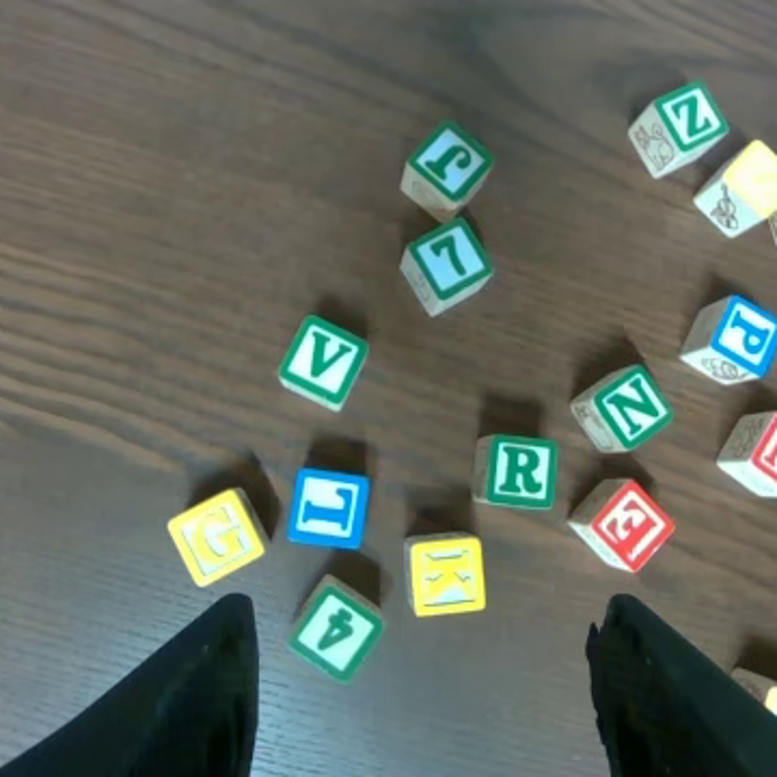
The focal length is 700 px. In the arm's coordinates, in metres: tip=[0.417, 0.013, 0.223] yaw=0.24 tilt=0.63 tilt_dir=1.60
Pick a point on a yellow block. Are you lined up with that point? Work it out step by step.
Yellow block: pixel (216, 532)
Spot straight below the gripper: (346, 543)
Error right in the picture ~ -0.052 m
Error up in the picture ~ 0.005 m
Picture right, in the arm's axes = (cos(yaw), sin(yaw)) = (cos(0.24), sin(0.24)) = (0.971, 0.238)
Picture up, in the arm's axes = (-sin(yaw), cos(yaw)) = (-0.238, 0.971)
Move = error right * picture right + error up * picture up = -0.052 * (0.971, 0.238) + 0.005 * (-0.238, 0.971) = (-0.052, -0.008) m
Goal = tip + move = (0.417, 0.013) + (-0.052, -0.008) = (0.365, 0.005) m
Distance to move = sqrt((-0.052)**2 + (-0.008)**2) = 0.053 m
Lined up (within 0.02 m)? 0.053 >= 0.02, so no
